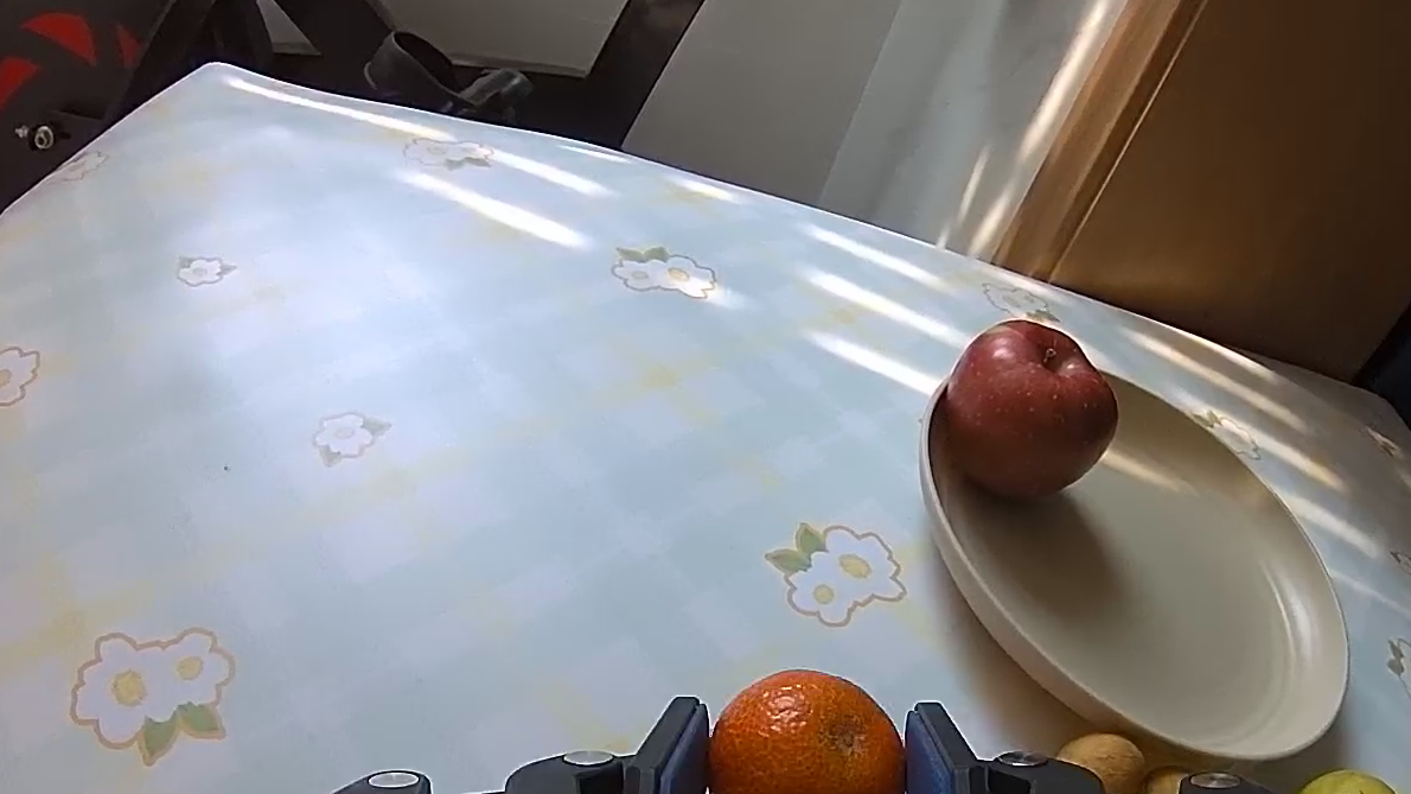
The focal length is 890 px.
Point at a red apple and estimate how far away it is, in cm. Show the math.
Position in the image: (1032, 417)
Endpoints: (962, 351), (1084, 472)
Apparent size = sqrt((1084 - 962)**2 + (472 - 351)**2) = 172 px
Actual size ~ 6.0 cm
Distance = focal length * actual size / apparent size = 890 * 6.0 / 172 = 31.0 cm
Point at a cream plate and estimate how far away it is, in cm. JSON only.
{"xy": [1163, 594], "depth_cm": 32.4}
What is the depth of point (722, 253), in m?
0.395
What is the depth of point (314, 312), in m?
0.281
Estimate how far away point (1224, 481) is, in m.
0.375
